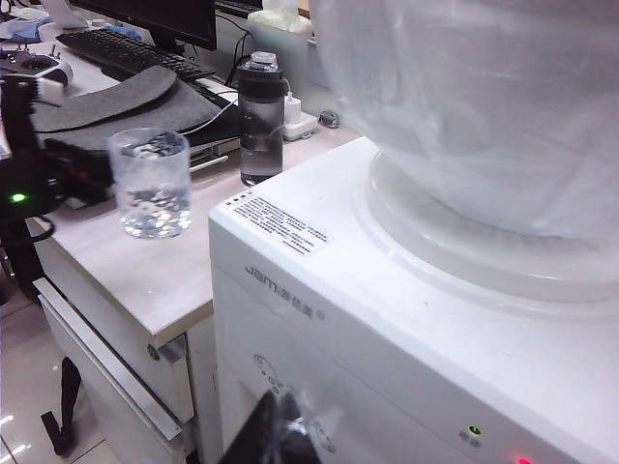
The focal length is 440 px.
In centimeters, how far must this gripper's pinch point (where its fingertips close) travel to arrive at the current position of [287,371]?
21.5

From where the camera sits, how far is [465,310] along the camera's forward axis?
0.236 metres

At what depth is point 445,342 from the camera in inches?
8.64

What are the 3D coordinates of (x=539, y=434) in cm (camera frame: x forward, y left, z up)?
(18.7, -9.5, -8.6)

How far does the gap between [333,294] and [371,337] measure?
0.105 feet

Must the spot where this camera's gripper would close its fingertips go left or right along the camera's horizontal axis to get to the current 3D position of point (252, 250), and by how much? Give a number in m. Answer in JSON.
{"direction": "left", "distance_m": 0.031}

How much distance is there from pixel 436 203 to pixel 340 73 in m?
0.102

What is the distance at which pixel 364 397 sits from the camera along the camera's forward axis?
0.253 meters

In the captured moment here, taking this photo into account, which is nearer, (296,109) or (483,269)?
(483,269)

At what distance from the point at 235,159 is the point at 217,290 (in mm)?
510

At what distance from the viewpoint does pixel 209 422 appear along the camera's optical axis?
60.5 cm

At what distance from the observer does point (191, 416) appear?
0.592 metres

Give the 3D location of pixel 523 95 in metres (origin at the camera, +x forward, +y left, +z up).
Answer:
(0.164, -0.077, 0.050)

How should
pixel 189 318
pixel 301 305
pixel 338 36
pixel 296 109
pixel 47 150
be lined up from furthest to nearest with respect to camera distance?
pixel 296 109
pixel 189 318
pixel 47 150
pixel 301 305
pixel 338 36

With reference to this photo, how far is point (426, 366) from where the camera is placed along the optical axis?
21.4 cm

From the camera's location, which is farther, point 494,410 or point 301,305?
point 301,305

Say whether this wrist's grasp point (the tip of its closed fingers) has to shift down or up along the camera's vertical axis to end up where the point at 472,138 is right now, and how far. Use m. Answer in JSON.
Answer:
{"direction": "up", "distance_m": 0.077}

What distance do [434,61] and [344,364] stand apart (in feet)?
0.550

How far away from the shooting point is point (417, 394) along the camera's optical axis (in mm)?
224

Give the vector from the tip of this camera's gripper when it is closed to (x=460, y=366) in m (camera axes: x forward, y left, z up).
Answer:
(0.113, -0.078, -0.027)

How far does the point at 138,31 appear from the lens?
1139mm

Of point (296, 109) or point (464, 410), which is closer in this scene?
point (464, 410)

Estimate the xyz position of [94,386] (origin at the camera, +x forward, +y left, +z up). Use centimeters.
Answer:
(75.3, 37.6, -26.5)

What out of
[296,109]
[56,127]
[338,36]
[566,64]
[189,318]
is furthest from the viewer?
[296,109]

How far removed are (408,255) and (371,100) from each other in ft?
0.312

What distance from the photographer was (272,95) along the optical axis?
25.32 inches

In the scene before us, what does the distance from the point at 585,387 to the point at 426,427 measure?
0.254 feet
